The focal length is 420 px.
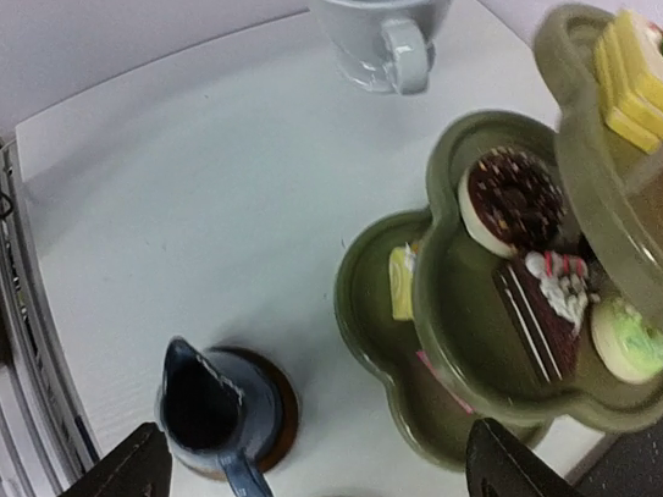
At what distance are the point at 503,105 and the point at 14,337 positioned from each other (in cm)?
59.8

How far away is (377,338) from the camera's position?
344mm

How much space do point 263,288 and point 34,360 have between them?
22.3cm

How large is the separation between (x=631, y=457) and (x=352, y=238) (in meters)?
0.374

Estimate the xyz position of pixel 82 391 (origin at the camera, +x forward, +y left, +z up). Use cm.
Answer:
(30.1, 21.1, -12.4)

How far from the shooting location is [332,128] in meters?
0.433

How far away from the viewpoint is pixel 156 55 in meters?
0.452

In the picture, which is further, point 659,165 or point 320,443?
point 320,443

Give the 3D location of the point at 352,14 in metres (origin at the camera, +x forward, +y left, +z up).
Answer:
(0.151, -0.009, 0.095)

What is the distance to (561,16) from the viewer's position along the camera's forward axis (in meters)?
0.154

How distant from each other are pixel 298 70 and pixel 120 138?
8.64 inches

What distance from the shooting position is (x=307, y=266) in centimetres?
36.9

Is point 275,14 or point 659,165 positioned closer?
point 659,165

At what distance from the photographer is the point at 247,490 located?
21.5 centimetres

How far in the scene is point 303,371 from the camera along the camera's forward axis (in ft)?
1.090

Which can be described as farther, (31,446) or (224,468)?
(31,446)

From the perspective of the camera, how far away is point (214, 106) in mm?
429

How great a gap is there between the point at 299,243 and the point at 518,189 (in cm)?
20.6

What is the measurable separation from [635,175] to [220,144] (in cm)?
37.1

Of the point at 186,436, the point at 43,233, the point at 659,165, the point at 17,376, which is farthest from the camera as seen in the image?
the point at 43,233

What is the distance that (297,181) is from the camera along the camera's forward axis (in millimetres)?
403

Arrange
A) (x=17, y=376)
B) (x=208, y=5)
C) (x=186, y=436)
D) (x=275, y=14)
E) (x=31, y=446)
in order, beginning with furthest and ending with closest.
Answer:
1. (x=275, y=14)
2. (x=208, y=5)
3. (x=17, y=376)
4. (x=31, y=446)
5. (x=186, y=436)

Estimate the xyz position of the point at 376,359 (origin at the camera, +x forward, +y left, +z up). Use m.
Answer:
(0.330, -0.037, -0.090)
